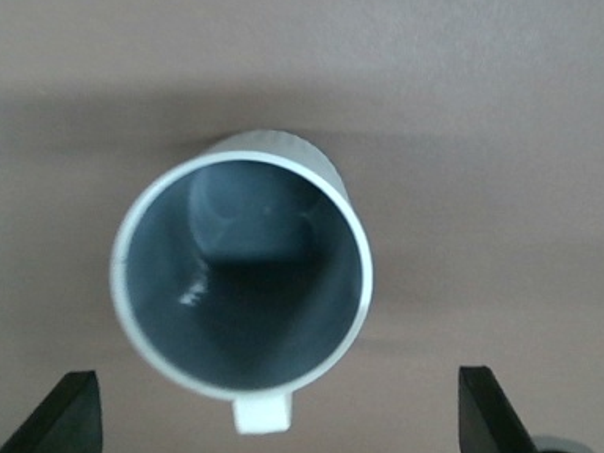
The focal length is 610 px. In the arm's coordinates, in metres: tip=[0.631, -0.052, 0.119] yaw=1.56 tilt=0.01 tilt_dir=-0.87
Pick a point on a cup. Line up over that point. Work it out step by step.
Cup: at (241, 265)
Going straight down, the gripper lands at: (296, 256)
Error right in the picture ≈ -0.025 m
Error up in the picture ≈ -0.003 m
Picture right, in the arm's axes = (cos(yaw), sin(yaw)) = (cos(1.56), sin(1.56)) = (0.011, 1.000)
Picture up, in the arm's axes = (-sin(yaw), cos(yaw)) = (-1.000, 0.011)
Move = error right × picture right + error up × picture up = -0.025 × (0.011, 1.000) + (-0.003) × (-1.000, 0.011) = (0.003, -0.025) m
Target = tip + move = (0.631, -0.052) + (0.003, -0.025) = (0.634, -0.077) m
Distance to move = √(0.003² + (-0.025)²) = 0.025 m
Lined up already (within 0.02 m)? 0.025 ≥ 0.02, so no
